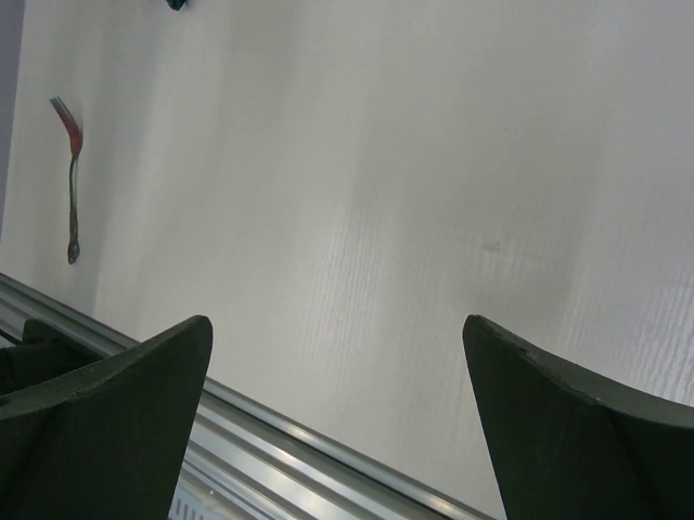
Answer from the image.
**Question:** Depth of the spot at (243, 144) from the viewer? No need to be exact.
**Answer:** 38cm.

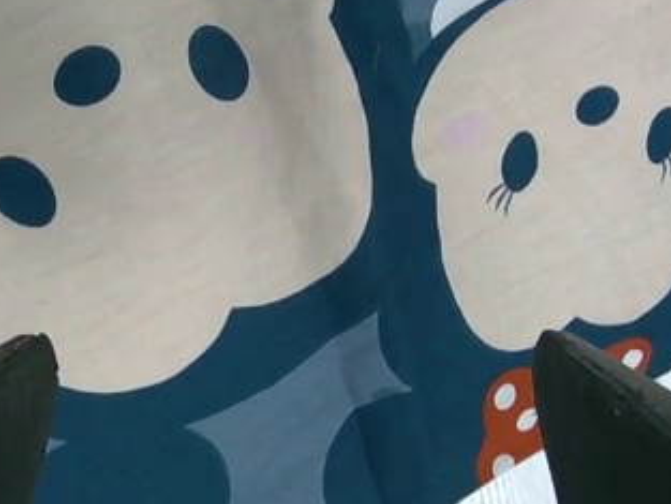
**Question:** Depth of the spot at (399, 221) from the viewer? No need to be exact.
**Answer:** 25cm.

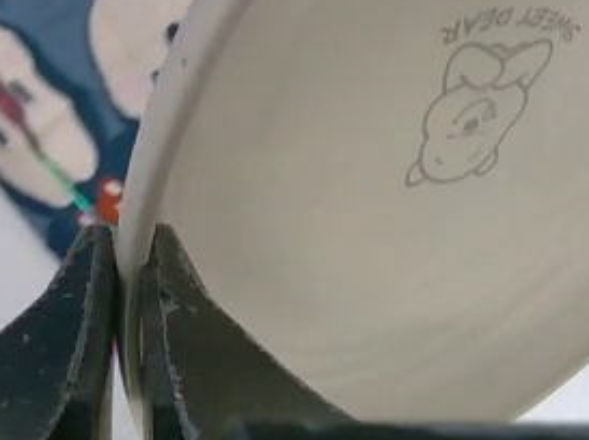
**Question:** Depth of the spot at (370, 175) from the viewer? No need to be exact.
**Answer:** 17cm.

